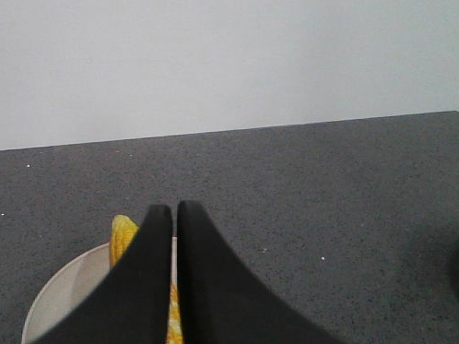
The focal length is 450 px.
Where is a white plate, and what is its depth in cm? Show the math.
Location: (78, 277)
Opposite edges: (22, 333), (108, 247)
Span in the image = √((108 - 22)² + (333 - 247)²) = 122 px
Actual span ≈ 11.0 cm
Distance = focal length · actual span / span in the image = 450 · 11.0 / 122 = 40.6 cm
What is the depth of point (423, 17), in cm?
68.9
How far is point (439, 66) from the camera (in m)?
0.731
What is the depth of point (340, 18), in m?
0.670
